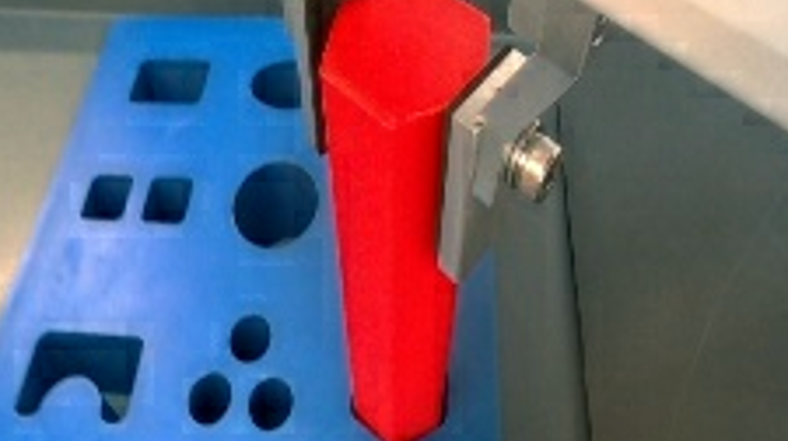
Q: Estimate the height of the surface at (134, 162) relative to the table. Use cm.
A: ~5.0 cm
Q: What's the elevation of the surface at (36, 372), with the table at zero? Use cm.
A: ~4.3 cm
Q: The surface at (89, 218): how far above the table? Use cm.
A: ~4.5 cm
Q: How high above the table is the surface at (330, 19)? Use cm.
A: ~18.1 cm
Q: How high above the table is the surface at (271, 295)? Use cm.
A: ~5.0 cm
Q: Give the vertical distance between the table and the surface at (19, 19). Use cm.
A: ~0.0 cm
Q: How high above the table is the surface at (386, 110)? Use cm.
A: ~18.2 cm
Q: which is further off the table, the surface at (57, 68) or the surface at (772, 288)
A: the surface at (772, 288)
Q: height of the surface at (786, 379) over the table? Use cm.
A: ~5.2 cm
